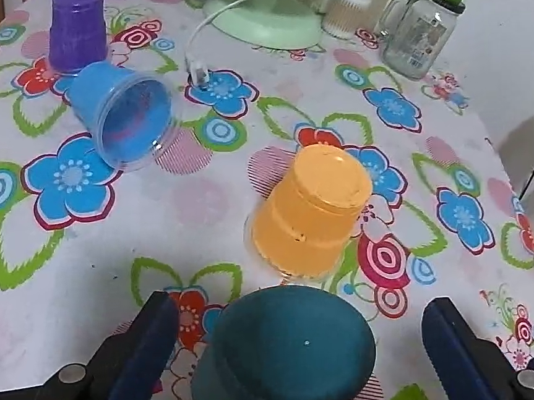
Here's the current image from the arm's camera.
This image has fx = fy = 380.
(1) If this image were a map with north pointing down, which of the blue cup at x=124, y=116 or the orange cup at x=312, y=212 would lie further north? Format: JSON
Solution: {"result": "the orange cup"}
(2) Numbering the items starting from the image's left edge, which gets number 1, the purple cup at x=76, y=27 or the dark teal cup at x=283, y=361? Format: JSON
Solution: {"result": "the purple cup"}
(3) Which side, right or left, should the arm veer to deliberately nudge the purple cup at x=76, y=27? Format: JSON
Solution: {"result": "left"}
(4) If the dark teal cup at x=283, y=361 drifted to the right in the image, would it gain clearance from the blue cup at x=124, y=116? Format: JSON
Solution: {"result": "yes"}
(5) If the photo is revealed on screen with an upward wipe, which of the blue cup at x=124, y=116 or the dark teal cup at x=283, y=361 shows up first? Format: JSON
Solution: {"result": "the dark teal cup"}
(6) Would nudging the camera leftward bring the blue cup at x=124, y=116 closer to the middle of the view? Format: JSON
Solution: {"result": "yes"}
